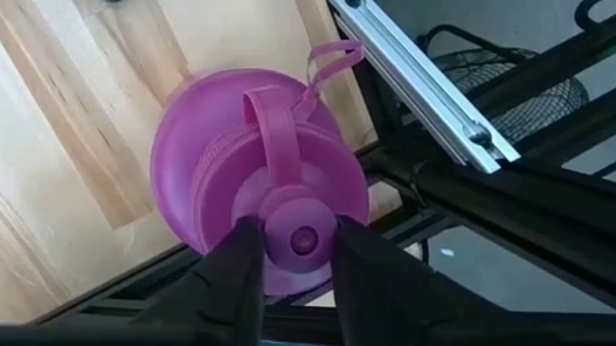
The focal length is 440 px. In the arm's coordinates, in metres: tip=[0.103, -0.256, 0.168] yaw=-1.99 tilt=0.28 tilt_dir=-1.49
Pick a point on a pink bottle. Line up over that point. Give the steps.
Pink bottle: pixel (258, 178)
Going straight down, the gripper lands at: (299, 231)
Gap right in the picture: about -0.009 m
Gap up in the picture: about 0.012 m
Picture right, in the arm's axes = (cos(yaw), sin(yaw)) = (cos(-1.99), sin(-1.99)) = (-0.407, -0.913)
Picture up, in the arm's axes = (-sin(yaw), cos(yaw)) = (0.913, -0.407)
Move = gap right * picture right + gap up * picture up = -0.009 * (-0.407, -0.913) + 0.012 * (0.913, -0.407) = (0.015, 0.003) m
Goal = tip + move = (0.103, -0.256) + (0.015, 0.003) = (0.118, -0.253) m
Length of the move = sqrt(0.015^2 + 0.003^2) = 0.015 m
Already lined up (within 0.02 m)? 0.015 < 0.02, so yes
